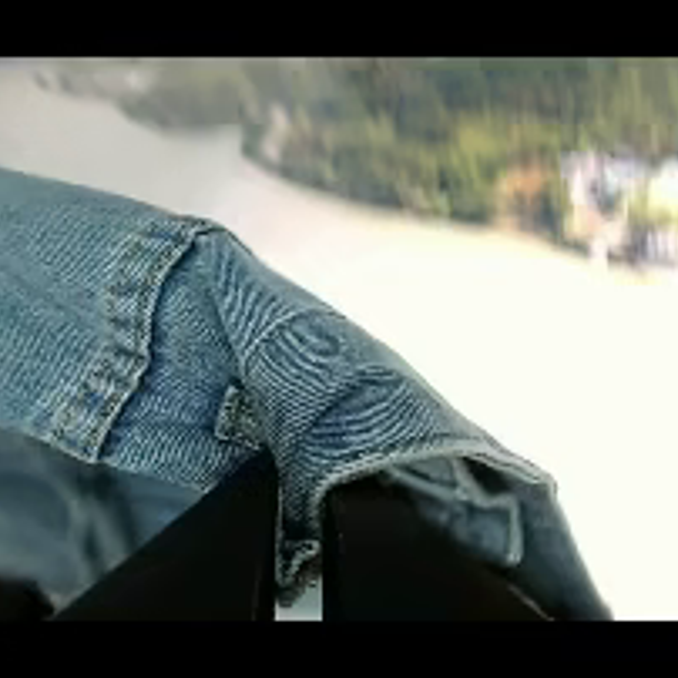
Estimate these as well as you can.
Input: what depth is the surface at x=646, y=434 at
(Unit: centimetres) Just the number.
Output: 55
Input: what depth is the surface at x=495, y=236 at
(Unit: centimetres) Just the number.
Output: 64
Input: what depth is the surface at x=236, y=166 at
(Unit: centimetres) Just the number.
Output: 75
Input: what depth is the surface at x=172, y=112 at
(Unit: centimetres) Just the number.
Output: 78
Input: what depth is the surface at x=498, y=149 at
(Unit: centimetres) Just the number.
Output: 66
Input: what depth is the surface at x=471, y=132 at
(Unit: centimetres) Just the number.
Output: 68
